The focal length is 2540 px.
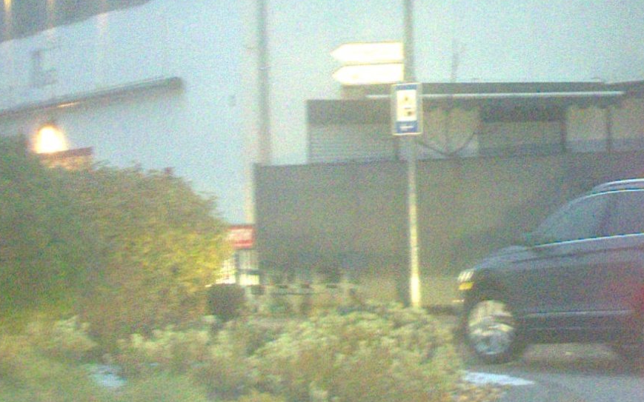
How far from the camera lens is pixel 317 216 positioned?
33550mm

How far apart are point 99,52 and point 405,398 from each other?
28.2 m

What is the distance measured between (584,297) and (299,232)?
11824 millimetres

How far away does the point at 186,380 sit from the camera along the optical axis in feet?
38.9

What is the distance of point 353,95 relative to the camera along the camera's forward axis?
34688 millimetres

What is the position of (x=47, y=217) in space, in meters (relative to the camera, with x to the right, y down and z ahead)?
(-1.23, 0.07, 11.35)

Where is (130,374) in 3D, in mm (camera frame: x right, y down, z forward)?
(-1021, 918, 13541)

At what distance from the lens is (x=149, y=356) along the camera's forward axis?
1317 centimetres

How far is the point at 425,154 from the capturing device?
31674 mm

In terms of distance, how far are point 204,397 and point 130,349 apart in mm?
2021

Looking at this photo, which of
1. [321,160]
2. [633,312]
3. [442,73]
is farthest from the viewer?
[321,160]

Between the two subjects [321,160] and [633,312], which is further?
[321,160]

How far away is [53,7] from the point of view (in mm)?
44310

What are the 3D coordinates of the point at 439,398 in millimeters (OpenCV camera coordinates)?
(619, 1038, 13408)

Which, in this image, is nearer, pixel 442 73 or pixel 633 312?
pixel 633 312

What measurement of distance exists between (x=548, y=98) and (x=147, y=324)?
21.1 m

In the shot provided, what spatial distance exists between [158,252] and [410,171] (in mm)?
14271

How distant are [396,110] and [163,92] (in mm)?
7234

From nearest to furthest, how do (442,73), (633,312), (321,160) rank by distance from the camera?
(633,312), (442,73), (321,160)

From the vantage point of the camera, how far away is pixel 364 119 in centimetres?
3213

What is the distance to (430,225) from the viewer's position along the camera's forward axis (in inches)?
1255

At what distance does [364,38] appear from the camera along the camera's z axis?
105ft
